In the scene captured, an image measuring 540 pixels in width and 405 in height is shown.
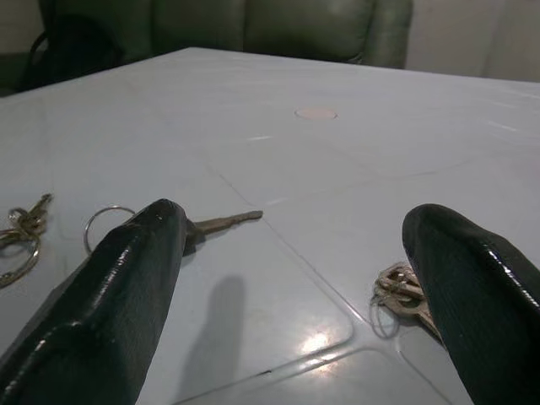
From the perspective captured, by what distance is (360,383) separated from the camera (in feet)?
0.40

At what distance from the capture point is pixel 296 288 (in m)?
0.16

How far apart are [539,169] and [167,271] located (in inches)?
12.78

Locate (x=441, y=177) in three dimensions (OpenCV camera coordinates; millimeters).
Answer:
(135, -15, 268)

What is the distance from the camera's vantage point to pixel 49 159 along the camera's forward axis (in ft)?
0.89

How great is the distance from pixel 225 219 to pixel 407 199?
0.13 metres

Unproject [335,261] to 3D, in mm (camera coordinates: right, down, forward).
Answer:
(34, 34, 179)

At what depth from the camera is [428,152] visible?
0.31m

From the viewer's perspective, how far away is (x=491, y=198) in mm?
241

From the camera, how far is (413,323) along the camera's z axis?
147mm

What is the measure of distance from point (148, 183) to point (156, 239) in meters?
0.18

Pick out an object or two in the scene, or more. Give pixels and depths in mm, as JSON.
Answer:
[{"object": "black-headed key", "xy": [221, 223], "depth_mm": 196}]

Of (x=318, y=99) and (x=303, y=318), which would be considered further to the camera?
(x=318, y=99)

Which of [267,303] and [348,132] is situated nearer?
[267,303]

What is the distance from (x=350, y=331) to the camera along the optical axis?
0.14 meters

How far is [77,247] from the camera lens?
0.591ft

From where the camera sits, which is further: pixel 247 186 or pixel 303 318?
pixel 247 186
